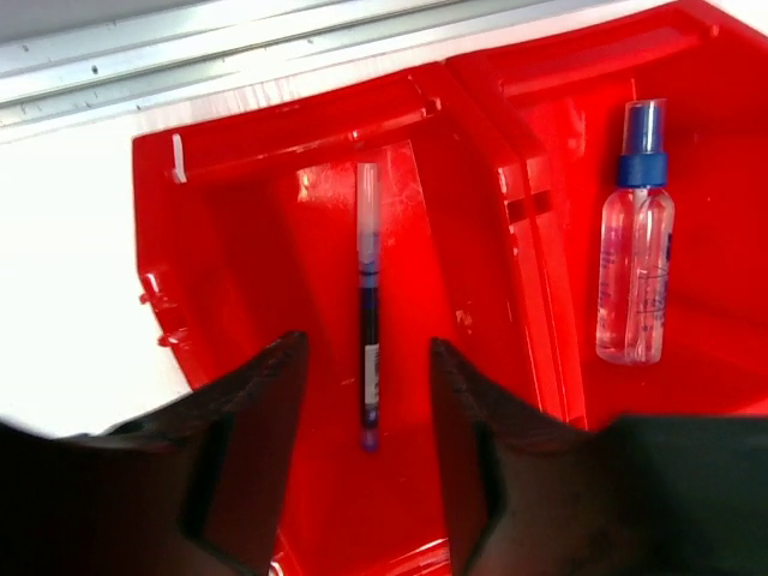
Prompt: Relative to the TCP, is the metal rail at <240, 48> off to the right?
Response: no

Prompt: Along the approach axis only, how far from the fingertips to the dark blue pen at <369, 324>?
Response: ~5 cm

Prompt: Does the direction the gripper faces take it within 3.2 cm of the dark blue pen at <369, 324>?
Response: no

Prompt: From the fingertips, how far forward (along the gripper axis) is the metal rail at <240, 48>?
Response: ~12 cm

